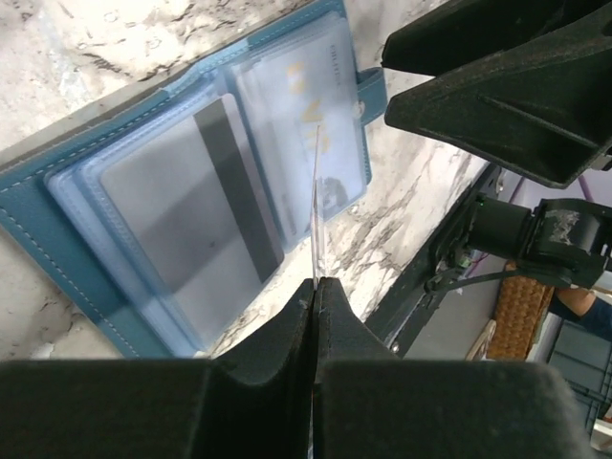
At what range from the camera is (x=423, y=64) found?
190 millimetres

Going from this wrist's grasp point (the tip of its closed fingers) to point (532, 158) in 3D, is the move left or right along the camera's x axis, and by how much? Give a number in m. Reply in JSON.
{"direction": "right", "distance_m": 0.091}

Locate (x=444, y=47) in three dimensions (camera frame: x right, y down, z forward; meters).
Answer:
(0.062, -0.082, 0.183)

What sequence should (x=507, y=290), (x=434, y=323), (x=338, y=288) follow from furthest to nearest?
(x=507, y=290) → (x=434, y=323) → (x=338, y=288)

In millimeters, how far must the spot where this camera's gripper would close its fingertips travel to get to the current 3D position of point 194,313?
51

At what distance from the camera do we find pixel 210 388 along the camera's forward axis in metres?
0.034

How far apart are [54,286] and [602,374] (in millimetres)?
2856

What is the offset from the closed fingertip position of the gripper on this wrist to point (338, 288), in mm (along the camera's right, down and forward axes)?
(6, -2, -20)

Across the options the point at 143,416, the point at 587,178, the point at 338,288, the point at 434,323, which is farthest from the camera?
the point at 587,178

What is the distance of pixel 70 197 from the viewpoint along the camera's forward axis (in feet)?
0.380

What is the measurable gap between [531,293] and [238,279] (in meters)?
0.771

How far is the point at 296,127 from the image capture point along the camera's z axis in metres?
0.180

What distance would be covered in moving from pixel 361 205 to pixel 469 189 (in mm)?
239

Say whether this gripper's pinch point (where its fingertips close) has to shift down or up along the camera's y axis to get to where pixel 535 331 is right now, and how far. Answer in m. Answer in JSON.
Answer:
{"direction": "down", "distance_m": 0.195}

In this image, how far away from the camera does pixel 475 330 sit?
29.82 inches

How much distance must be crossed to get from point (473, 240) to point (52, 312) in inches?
16.41

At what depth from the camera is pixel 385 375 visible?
1.27 inches

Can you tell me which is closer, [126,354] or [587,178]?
[126,354]

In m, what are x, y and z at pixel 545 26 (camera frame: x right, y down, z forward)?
(0.103, -0.087, 0.170)

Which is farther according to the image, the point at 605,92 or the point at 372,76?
the point at 372,76

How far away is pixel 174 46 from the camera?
14.1cm

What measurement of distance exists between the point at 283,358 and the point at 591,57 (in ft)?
0.467

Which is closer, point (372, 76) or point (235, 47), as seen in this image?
point (235, 47)

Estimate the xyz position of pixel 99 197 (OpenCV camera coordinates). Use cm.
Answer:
(-5.8, -0.9, 12.1)

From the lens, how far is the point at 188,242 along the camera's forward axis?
15.1cm

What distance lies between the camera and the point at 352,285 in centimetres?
29.8

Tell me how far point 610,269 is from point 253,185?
36.0 cm
